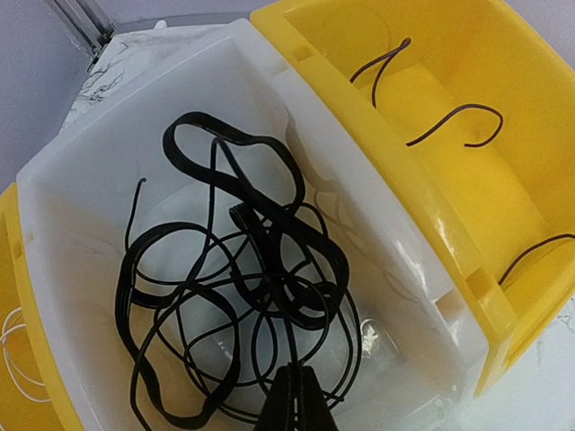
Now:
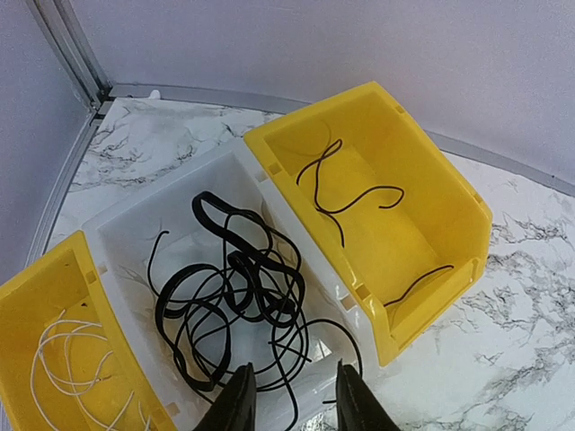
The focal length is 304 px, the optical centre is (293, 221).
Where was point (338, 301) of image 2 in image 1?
[427, 298]
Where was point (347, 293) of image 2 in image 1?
[449, 284]
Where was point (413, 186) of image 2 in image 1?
[512, 114]
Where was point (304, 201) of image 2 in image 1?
[356, 102]
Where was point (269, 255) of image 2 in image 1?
[299, 212]
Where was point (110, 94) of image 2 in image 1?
[111, 36]
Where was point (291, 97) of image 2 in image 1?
hidden
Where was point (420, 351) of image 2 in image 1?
[517, 361]
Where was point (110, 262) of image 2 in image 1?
[42, 226]
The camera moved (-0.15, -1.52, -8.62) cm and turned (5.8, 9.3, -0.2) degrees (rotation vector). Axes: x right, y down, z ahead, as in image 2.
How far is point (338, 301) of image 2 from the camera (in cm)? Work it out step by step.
Match in image 1: (427, 298)
Lens distortion: too large to triangulate
Estimated depth: about 15.8 cm
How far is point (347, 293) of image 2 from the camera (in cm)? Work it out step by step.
Match in image 1: (449, 284)
Lens distortion: too large to triangulate
Estimated depth: about 15.9 cm
